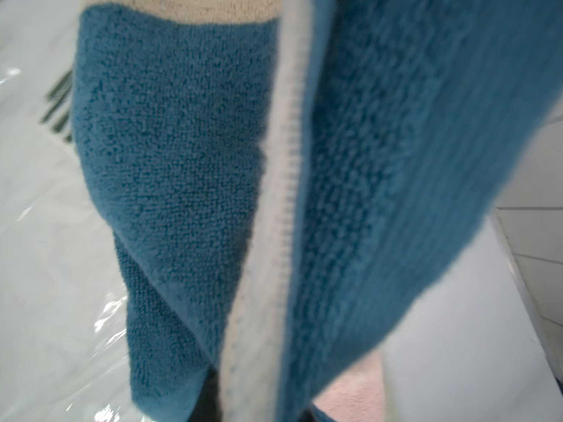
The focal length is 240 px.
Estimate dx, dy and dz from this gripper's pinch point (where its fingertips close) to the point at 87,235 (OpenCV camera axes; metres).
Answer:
(-0.220, -0.024, 0.161)

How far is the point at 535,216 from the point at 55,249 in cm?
55.4

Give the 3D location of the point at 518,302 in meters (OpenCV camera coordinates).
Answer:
(0.259, 0.094, 0.294)

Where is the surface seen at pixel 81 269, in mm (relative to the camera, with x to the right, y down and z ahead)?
(-237, 64, 254)

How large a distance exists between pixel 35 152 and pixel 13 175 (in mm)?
37

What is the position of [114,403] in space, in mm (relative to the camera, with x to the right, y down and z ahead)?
(-194, 209, 253)

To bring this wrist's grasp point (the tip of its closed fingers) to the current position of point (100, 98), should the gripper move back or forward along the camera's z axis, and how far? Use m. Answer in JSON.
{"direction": "back", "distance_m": 0.027}

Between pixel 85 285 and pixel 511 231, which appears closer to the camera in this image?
pixel 85 285

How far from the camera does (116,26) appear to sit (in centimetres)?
7.0

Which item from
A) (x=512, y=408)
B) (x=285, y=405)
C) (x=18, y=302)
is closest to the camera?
(x=285, y=405)

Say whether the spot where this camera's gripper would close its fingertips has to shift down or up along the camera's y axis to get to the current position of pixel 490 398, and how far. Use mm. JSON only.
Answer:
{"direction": "down", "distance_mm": 141}

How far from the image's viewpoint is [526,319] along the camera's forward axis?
0.962 ft

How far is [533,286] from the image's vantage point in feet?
0.975

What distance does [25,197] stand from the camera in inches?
9.92

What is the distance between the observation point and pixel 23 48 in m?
0.259

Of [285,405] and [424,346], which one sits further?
[424,346]

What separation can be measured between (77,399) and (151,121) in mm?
352

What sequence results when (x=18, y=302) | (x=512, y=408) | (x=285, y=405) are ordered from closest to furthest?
1. (x=285, y=405)
2. (x=18, y=302)
3. (x=512, y=408)

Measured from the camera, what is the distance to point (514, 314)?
0.960 feet

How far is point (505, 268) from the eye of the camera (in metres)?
0.294

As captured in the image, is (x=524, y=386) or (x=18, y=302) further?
(x=524, y=386)

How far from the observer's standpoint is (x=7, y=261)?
0.248m

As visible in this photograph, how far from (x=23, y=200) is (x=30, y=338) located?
154mm

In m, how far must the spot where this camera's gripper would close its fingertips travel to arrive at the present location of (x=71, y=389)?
0.316

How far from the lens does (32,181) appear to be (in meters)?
0.253

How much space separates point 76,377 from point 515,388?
49.3 cm

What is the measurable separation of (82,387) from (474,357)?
0.446 meters
